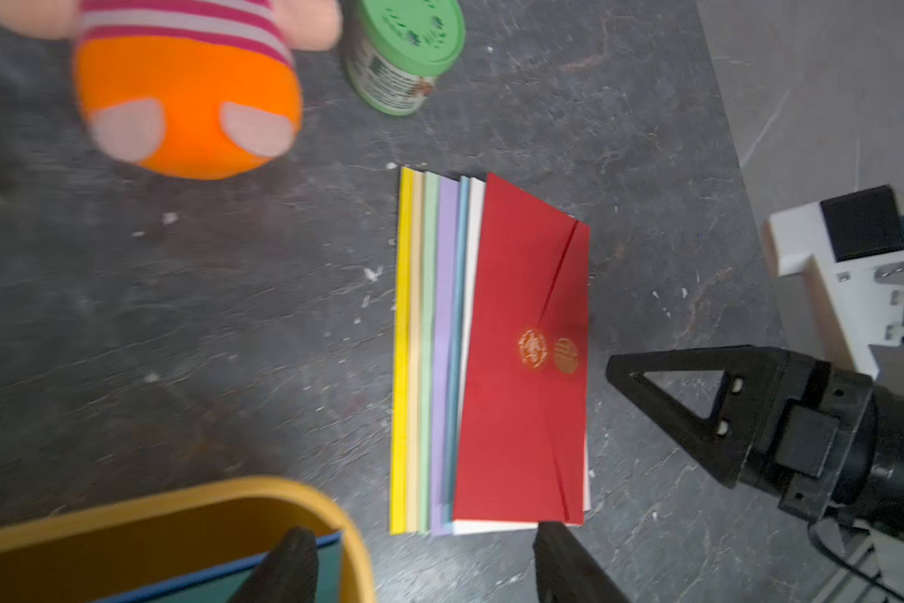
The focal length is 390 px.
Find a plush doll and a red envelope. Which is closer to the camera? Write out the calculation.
Plush doll: at (182, 68), depth ≈ 15.9 cm
Red envelope: at (521, 480), depth ≈ 27.0 cm
Depths: 15.9 < 27.0
Answer: plush doll
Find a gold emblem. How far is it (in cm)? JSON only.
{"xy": [533, 342], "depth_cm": 29.4}
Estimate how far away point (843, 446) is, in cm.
16.3
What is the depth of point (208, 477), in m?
0.194
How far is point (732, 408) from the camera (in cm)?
18.8
